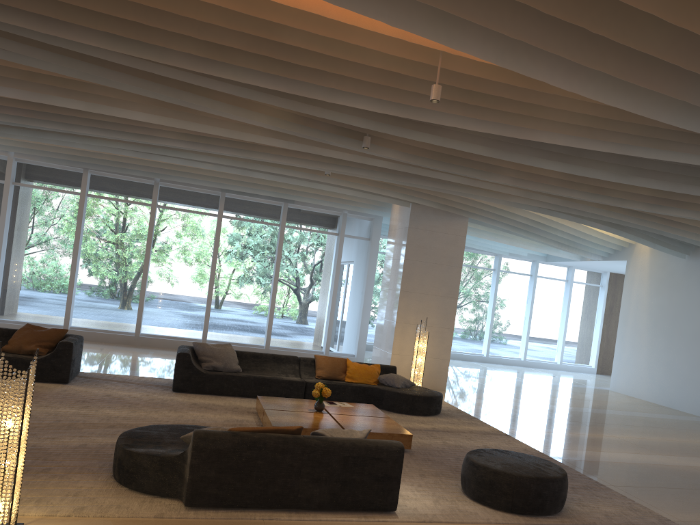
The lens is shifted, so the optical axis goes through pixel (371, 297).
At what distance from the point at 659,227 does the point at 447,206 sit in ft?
12.3

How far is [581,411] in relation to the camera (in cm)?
1186

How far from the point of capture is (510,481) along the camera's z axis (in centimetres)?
528

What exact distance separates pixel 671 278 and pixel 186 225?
11.4 meters

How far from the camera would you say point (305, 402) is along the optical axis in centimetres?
791

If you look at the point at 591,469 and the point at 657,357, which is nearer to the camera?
the point at 591,469

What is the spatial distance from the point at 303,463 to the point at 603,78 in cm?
381

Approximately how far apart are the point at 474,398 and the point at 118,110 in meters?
7.88

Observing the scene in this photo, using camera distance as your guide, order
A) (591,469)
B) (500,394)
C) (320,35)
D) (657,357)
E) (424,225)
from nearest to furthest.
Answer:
(320,35) → (591,469) → (424,225) → (500,394) → (657,357)

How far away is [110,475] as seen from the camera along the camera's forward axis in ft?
16.2

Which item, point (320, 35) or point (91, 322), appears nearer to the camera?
point (320, 35)

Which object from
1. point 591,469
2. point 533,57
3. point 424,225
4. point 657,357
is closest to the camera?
point 533,57

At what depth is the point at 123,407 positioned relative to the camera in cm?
726

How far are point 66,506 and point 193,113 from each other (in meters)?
5.00

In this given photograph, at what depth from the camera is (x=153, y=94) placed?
638 cm

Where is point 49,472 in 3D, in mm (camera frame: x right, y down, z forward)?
(-2570, 1395, 4846)

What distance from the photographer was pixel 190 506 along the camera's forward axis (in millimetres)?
4448

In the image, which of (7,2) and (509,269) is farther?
(509,269)

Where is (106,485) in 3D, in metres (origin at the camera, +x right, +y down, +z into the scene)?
(-2.06, 1.46, 4.73)

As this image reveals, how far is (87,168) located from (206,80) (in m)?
7.90

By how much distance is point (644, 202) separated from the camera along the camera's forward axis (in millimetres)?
8916

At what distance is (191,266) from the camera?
43.5 ft

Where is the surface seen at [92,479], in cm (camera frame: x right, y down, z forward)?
(-221, 144, 480)
